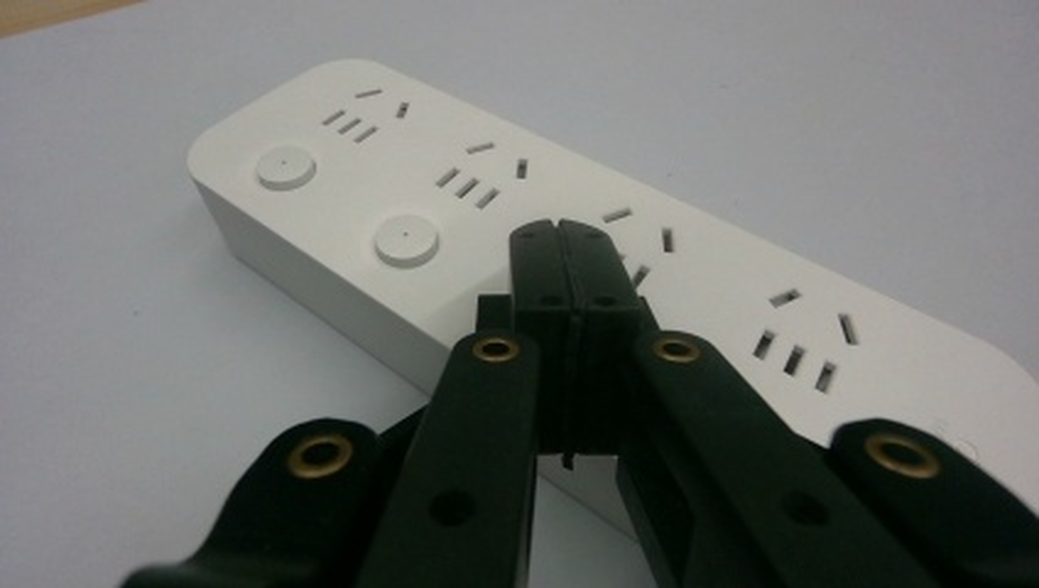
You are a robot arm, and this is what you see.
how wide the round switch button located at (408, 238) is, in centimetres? Looks like 1.4 cm.
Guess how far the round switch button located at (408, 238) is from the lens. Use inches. It's 4.7 in away.
